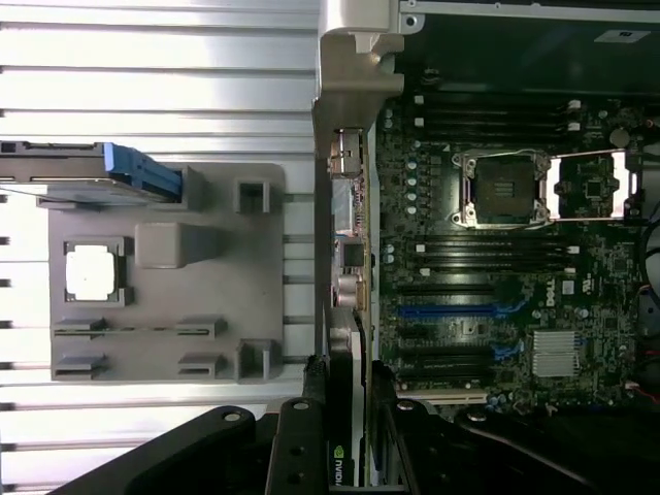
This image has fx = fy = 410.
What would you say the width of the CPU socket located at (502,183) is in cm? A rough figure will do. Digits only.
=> 8
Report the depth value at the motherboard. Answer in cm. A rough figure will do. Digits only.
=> 39
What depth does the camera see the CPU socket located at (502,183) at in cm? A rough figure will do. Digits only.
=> 39
